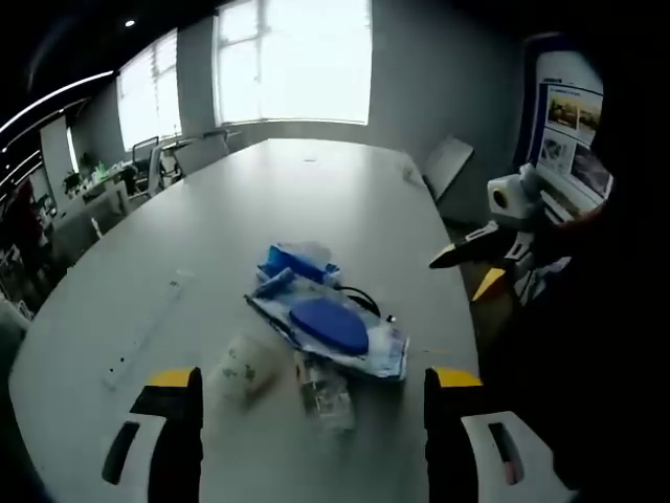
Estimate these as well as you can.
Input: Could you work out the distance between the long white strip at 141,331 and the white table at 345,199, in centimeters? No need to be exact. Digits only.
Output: 65
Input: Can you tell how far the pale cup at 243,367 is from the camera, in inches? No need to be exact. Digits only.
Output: 9
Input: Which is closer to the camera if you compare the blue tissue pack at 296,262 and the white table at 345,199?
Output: blue tissue pack
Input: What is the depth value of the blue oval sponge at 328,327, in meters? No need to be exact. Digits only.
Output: 0.27
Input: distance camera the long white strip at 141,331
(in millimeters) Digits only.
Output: 320
